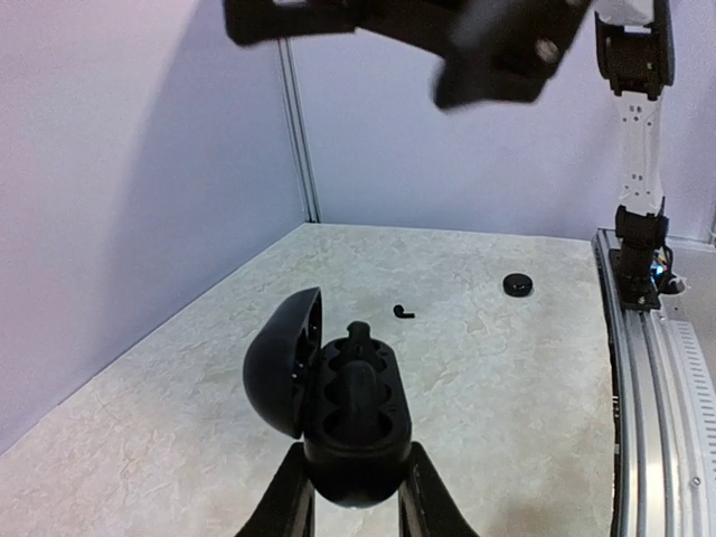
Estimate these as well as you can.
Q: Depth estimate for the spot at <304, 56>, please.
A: 86.0 cm
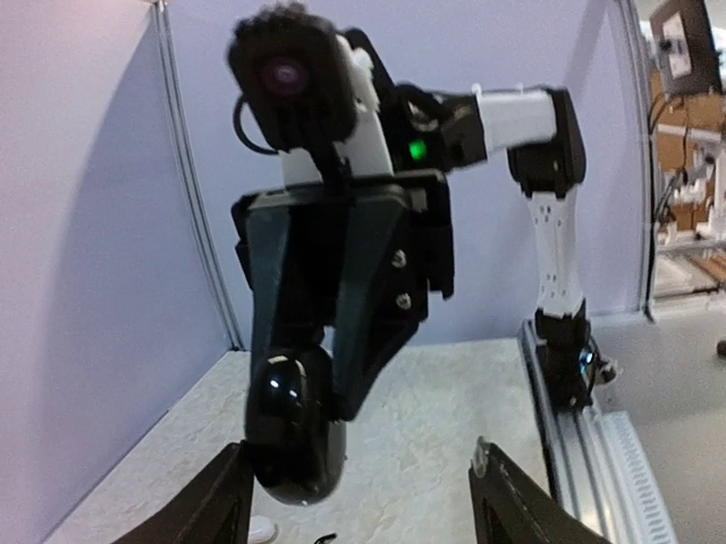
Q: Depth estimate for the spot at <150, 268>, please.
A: 74.8 cm
